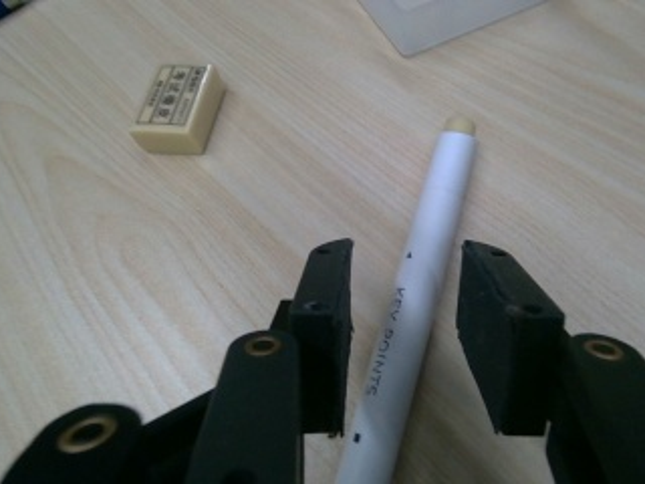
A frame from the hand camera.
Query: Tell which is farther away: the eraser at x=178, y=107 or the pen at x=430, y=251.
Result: Looks like the eraser.
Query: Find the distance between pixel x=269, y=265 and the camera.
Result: The depth is 135 mm.
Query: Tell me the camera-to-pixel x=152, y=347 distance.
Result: I'd estimate 131 mm.
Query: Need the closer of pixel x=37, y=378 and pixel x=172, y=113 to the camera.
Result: Pixel x=37, y=378 sits closer.
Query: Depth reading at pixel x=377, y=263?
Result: Around 129 mm.
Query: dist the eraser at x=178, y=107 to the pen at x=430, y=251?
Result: It comes to 100 mm.
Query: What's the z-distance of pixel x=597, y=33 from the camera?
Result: The depth is 155 mm.
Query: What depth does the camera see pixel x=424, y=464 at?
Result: It's about 102 mm away.
